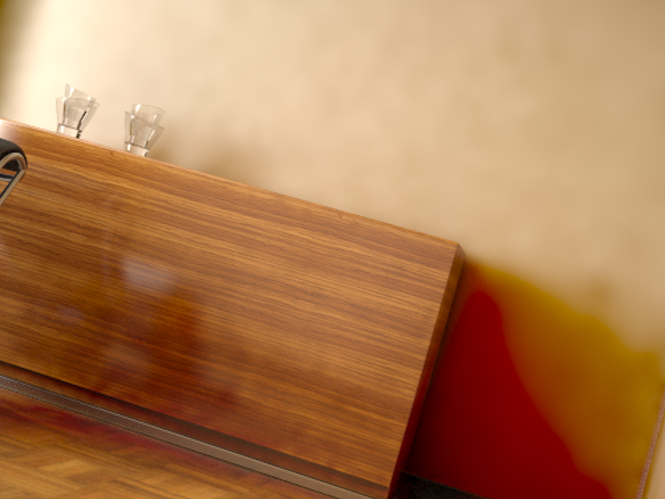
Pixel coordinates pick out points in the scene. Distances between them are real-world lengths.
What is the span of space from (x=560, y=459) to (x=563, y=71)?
4.52ft

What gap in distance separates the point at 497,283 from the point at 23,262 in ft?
5.48

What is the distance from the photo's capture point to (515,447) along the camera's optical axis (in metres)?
4.14

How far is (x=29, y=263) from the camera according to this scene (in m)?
4.04

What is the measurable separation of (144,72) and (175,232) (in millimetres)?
854

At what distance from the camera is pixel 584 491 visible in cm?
409

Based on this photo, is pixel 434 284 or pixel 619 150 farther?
pixel 619 150

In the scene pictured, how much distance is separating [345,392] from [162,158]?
1.24 meters

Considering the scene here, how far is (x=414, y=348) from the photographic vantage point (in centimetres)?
379

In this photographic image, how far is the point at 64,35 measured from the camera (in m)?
4.58

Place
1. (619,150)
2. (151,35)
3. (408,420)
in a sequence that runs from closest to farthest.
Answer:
(408,420) → (619,150) → (151,35)

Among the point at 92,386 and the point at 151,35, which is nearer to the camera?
the point at 92,386

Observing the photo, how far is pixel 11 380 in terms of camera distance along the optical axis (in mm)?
4026

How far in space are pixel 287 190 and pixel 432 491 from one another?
121cm

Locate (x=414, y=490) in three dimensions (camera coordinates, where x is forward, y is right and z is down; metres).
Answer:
(4.18, 0.29, 0.85)

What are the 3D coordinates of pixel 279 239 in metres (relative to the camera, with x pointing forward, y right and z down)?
(3.90, -0.18, -0.03)

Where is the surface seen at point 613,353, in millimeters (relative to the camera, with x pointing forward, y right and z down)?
(4113, 975, 360)

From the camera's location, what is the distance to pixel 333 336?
151 inches

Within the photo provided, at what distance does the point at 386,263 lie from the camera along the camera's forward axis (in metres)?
3.83

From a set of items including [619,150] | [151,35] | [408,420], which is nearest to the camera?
[408,420]

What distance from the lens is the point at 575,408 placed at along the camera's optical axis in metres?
4.12

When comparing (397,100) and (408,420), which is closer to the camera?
(408,420)

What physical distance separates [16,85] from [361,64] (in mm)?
1380
